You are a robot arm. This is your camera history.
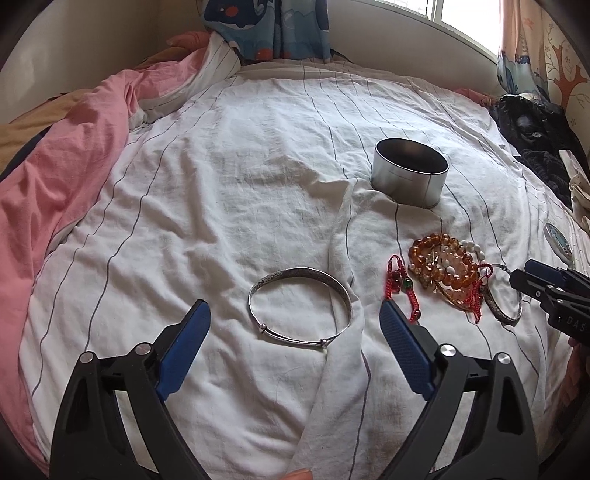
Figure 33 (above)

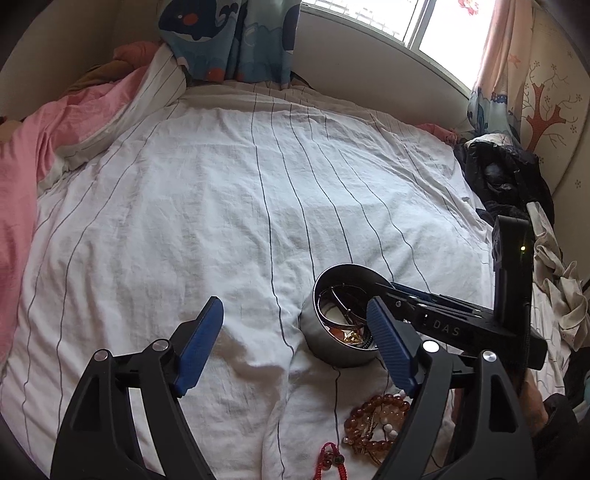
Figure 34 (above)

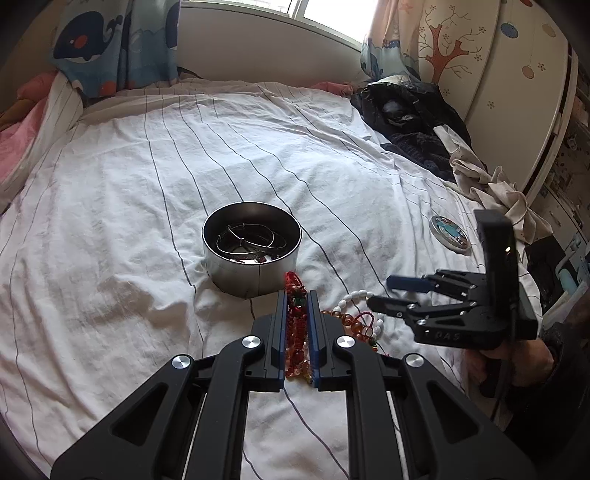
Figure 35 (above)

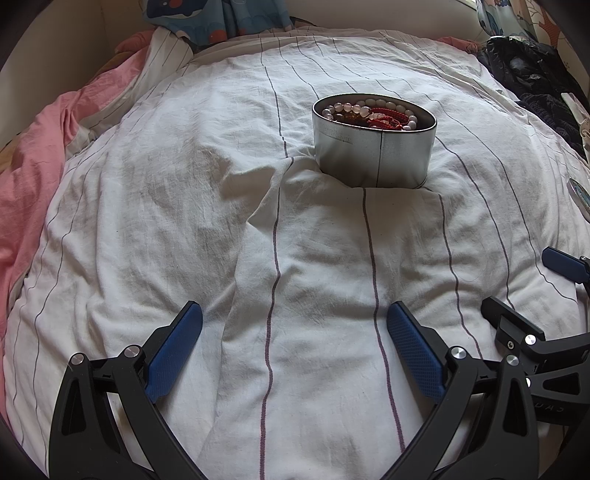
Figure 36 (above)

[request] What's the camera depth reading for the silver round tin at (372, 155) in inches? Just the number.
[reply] 5.1
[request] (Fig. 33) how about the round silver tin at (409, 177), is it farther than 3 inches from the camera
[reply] yes
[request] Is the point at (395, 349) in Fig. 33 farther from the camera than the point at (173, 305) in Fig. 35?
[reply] no
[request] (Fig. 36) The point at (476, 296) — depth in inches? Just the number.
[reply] 4.0
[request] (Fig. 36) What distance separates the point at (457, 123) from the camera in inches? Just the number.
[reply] 7.4
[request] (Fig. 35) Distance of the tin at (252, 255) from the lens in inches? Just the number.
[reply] 8.3
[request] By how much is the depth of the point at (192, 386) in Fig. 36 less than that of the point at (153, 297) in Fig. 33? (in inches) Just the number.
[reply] 2.3
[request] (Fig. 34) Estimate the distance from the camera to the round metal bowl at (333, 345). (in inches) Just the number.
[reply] 6.8
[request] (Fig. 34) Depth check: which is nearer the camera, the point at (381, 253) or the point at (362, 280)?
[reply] point at (362, 280)
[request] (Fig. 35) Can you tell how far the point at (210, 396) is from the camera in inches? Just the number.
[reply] 2.0
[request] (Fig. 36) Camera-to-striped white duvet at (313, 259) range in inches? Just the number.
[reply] 4.6
